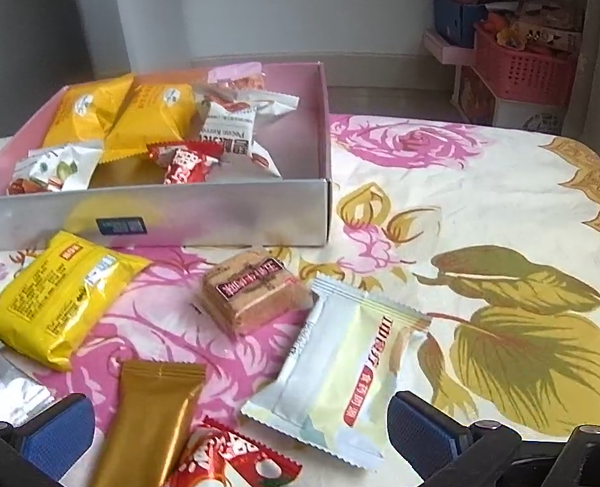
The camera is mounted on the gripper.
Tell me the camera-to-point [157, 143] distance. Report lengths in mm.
303
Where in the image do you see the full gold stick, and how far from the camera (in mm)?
[146, 434], 179 millimetres
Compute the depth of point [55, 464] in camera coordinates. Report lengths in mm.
89
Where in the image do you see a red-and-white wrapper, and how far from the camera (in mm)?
[222, 480], 146 millimetres
